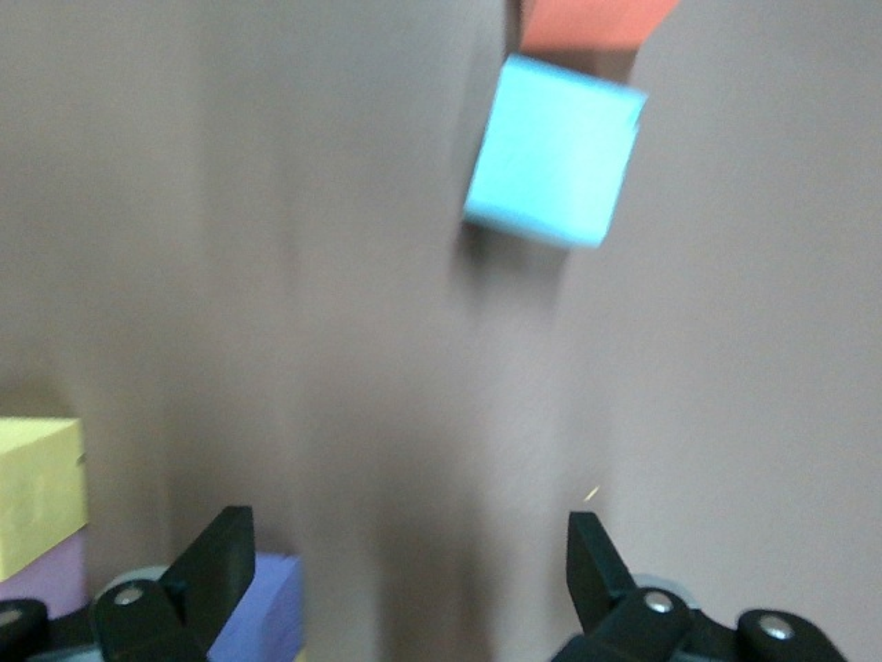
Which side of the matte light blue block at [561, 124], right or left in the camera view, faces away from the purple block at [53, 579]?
right
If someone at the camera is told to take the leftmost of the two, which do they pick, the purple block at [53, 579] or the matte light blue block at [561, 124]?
the purple block
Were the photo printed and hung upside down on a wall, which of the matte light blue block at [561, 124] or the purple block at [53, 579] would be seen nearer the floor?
the matte light blue block
